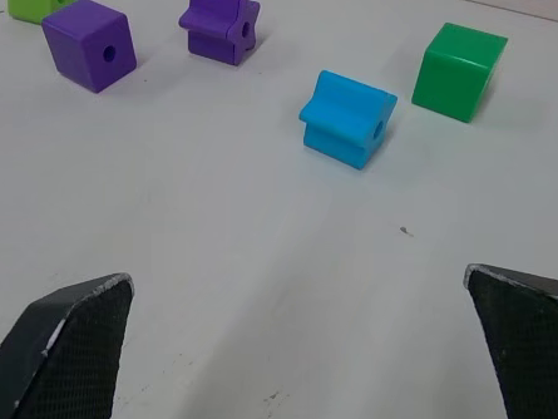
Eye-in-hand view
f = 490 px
The physical width of the blue block at (346, 114) comes out to 3.5 cm.
The physical width of the purple block at (87, 34) comes out to 4.0 cm.
The physical width of the dark green plastic cube block at (460, 58) comes out to 2.9 cm.
The blue block at (346, 114) appears at a camera distance of 20.0 cm.
